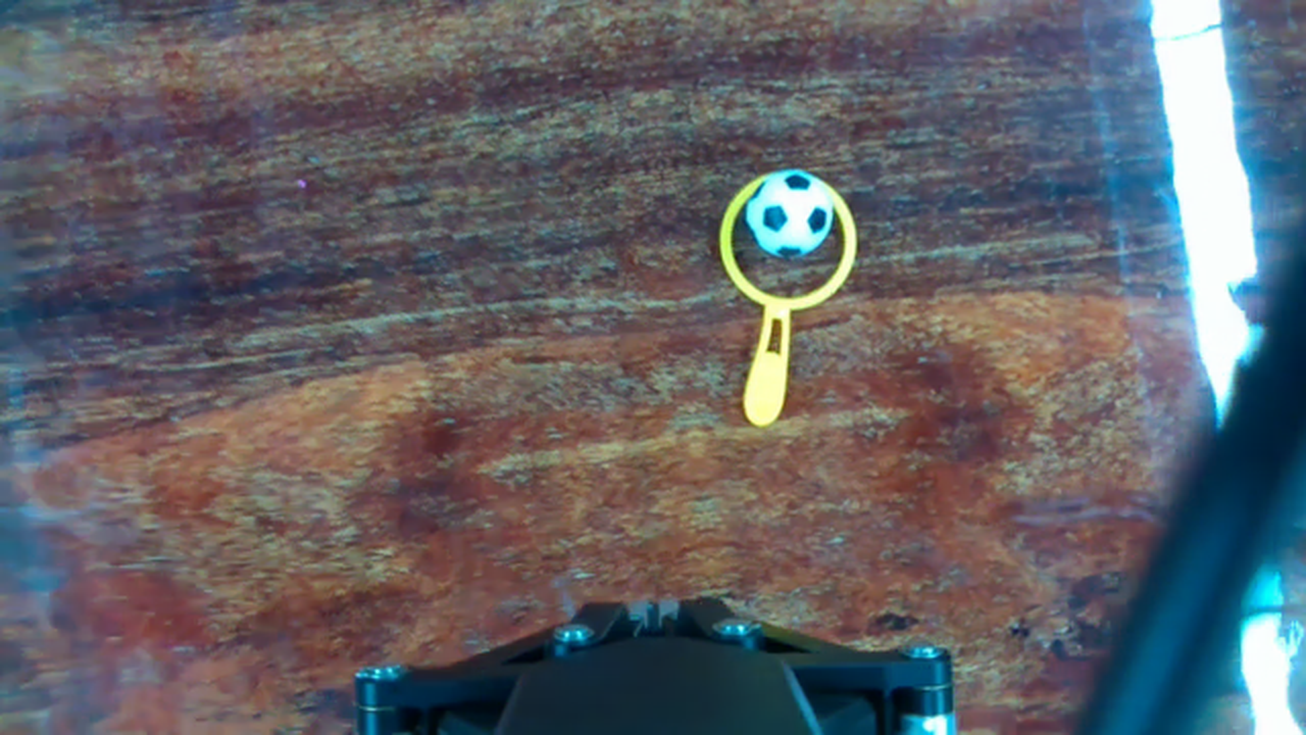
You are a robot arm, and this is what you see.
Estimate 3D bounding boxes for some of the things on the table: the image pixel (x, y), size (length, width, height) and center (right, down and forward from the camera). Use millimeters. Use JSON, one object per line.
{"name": "small soccer ball", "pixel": [790, 215], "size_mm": [34, 33, 33], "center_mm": [55, -61, 382]}

